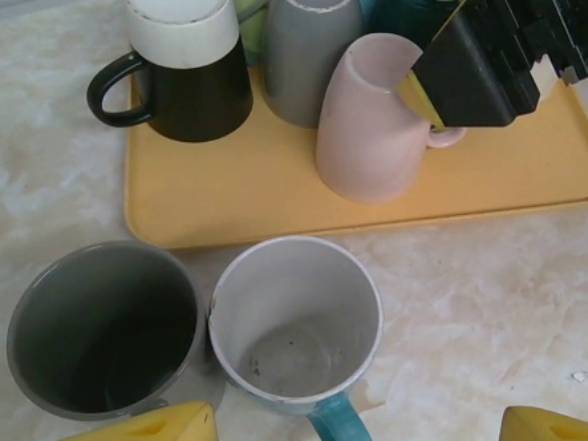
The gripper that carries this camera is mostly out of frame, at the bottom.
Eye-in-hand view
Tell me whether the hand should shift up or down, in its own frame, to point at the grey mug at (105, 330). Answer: Down.
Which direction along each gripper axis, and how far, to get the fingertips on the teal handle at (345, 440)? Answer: 0.6cm left, then 11.4cm down, then 10.3cm forward.
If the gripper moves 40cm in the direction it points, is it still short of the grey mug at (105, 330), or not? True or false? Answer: False.
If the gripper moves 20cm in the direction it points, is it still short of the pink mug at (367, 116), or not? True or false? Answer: True.
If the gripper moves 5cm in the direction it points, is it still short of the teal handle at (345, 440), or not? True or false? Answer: True.
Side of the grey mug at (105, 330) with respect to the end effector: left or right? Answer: Left.
